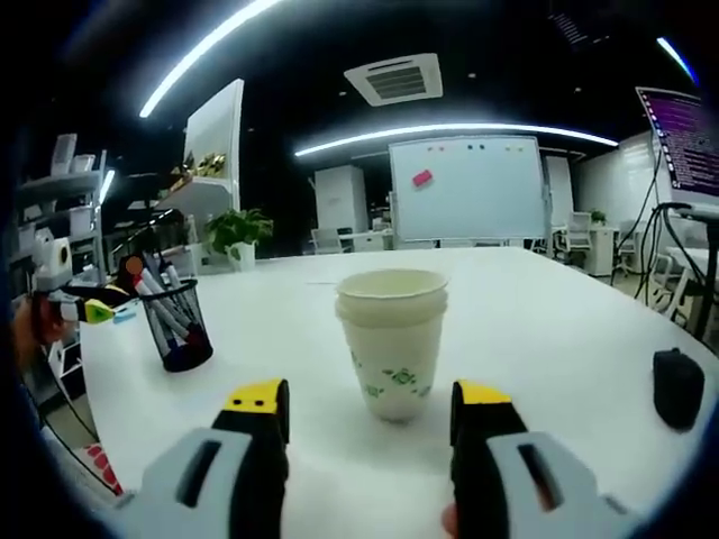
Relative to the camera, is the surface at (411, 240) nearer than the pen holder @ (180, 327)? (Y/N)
N

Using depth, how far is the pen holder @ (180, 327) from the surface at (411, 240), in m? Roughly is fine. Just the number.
1.26

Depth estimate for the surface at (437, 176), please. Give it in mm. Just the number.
1226

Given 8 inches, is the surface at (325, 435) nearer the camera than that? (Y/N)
Y

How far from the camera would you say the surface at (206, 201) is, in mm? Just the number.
1297

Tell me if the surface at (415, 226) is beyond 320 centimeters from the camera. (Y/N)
N

